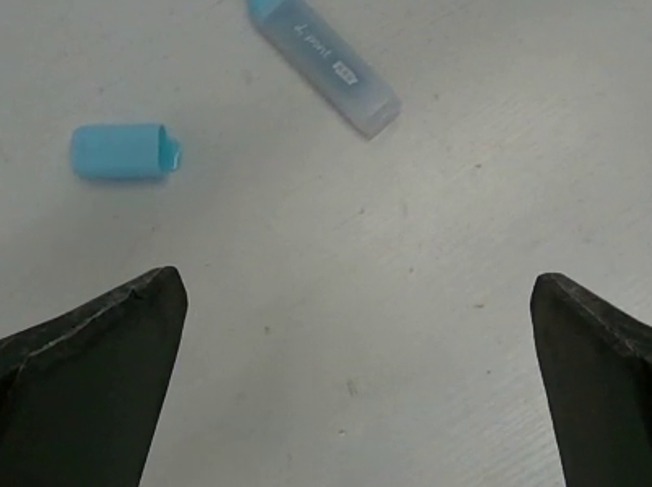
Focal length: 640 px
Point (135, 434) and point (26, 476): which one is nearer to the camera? point (26, 476)
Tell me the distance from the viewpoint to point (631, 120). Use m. 0.285
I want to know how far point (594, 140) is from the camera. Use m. 0.285
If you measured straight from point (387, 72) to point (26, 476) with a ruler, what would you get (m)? 0.245
